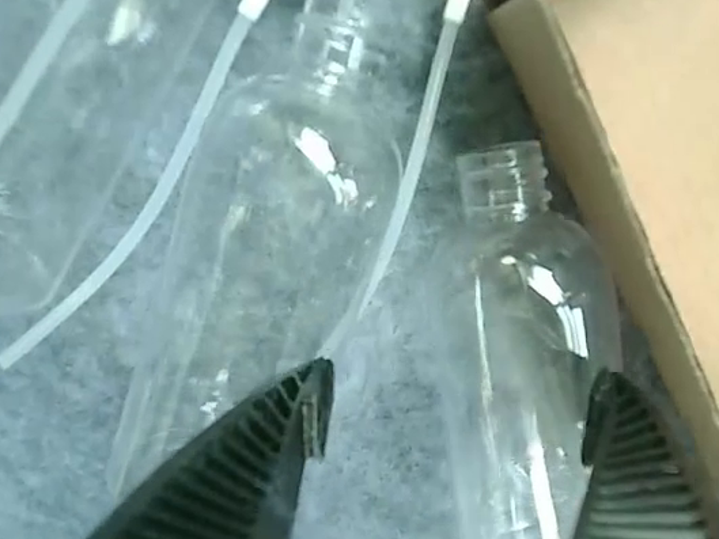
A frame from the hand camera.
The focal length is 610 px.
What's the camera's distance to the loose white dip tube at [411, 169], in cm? 14.5 centimeters.
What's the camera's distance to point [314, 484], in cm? 16.9 centimeters.
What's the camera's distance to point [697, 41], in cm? 13.5 centimeters.
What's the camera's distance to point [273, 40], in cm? 13.7 centimeters.
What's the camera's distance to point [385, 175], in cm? 14.5 centimeters.
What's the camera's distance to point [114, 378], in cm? 16.0 centimeters.
